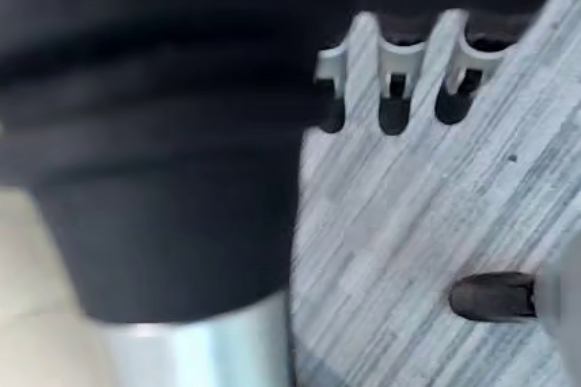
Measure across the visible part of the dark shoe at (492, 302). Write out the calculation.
Real span ≈ 6.0 cm
Opposite edges: (492, 273), (492, 321)
Span in the image = 321 − 273 = 48 px
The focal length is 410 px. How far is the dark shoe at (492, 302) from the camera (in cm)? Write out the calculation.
Depth = focal length × real span / span in the image = 410 × 6.0 / 48 = 51.2 cm
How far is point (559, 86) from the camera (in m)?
0.527
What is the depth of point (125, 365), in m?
0.056
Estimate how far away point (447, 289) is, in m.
0.566
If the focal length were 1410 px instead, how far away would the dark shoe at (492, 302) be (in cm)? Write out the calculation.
Depth = focal length × real span / span in the image = 1410 × 6.0 / 48 = 176.2 cm
